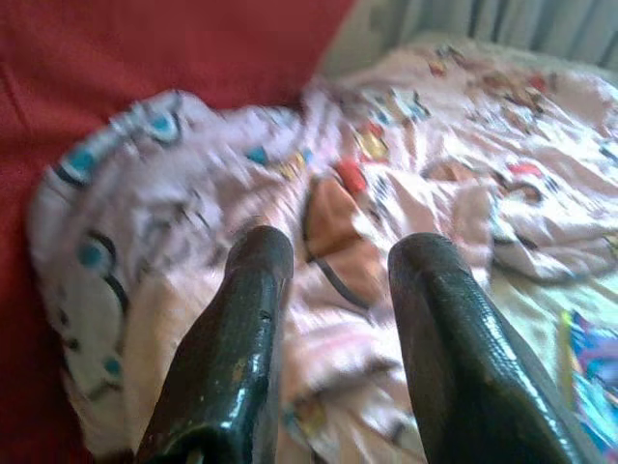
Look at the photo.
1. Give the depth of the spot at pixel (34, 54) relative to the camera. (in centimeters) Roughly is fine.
Looks like 32 centimeters.
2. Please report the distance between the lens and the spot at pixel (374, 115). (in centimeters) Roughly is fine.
Roughly 74 centimeters.
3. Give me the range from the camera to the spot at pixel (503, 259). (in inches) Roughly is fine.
19 inches, roughly.
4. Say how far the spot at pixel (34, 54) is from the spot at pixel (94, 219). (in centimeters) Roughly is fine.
Best guess: 17 centimeters.
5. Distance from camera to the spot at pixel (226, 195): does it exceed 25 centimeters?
Yes
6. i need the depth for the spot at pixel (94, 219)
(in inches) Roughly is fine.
16 inches.
